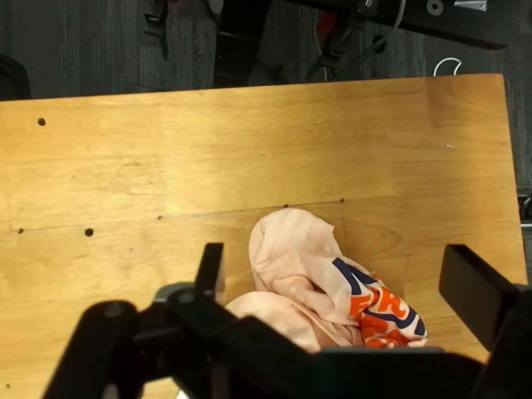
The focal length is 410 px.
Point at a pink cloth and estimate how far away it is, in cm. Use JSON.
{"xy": [321, 301], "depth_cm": 40.5}
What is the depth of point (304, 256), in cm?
41.9
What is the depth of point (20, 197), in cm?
44.2
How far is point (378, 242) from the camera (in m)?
0.486
